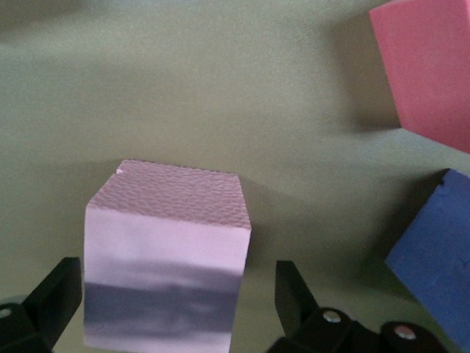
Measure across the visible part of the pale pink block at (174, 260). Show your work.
Real size ≈ 5.8 cm
Edges: (84, 250), (244, 269)
Size in pixels = sqrt((244 - 84)^2 + (269 - 250)^2) = 161 px
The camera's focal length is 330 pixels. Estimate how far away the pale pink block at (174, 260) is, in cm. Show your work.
Distance from the camera = focal length * real size / size in pixels = 330 * 5.8 / 161 = 11.9 cm
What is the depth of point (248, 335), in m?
0.201
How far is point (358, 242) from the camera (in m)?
0.182
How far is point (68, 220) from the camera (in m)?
0.183
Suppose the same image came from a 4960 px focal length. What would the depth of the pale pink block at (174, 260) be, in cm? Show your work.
Distance from the camera = focal length * real size / size in pixels = 4960 * 5.8 / 161 = 178.7 cm
